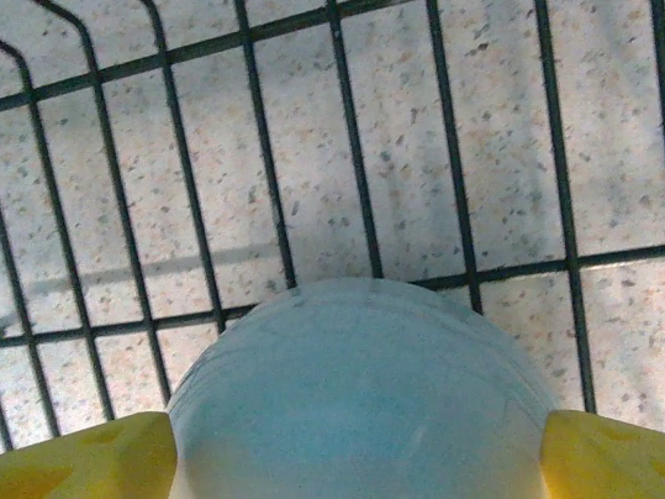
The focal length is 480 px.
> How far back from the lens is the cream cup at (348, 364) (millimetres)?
Roughly 97 mm
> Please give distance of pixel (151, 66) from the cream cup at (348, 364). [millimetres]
Roughly 120 mm
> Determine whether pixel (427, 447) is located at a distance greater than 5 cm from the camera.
Yes
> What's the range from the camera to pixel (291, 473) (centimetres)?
Roughly 8.3 cm
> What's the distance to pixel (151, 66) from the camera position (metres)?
Roughly 0.158 m
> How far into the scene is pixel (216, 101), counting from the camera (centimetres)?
Roughly 16.7 cm
